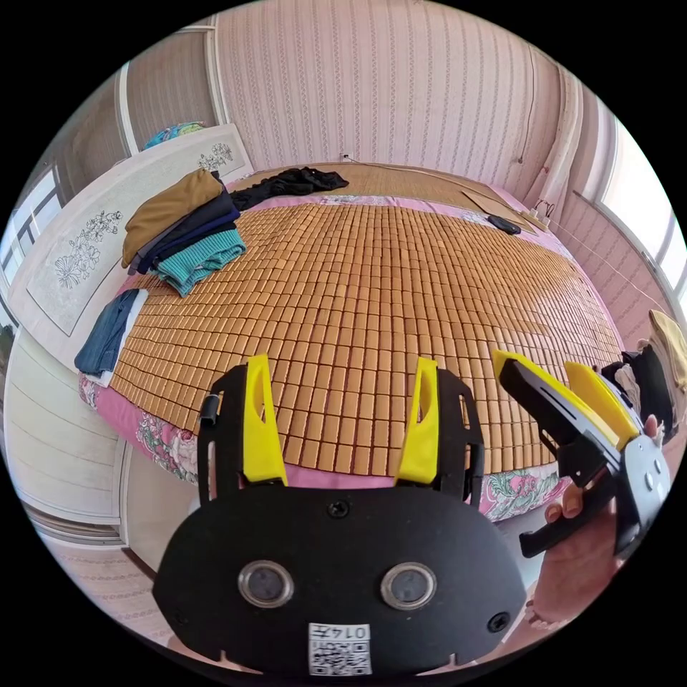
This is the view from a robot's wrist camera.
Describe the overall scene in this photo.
A fisheye view shows a bedroom with a bed covered by a tan tiled mat and clothes placed around its edges. A black gripper with yellow jaws is in the foreground, and a hand holds a similar device on the right. The walls are pinkish, and bright windows are visible at the sides.
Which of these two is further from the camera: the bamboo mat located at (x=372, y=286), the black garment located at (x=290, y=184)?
black garment
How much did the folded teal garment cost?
Can't tell from the photo.
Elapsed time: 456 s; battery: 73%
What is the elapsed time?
456 s
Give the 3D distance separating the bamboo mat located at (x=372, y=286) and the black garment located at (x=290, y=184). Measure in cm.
77.1
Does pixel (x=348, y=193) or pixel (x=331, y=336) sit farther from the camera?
pixel (x=348, y=193)
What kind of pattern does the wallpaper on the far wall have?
The wallpaper has a pattern of vertical stripes.
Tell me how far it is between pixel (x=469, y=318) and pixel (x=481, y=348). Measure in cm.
7.0
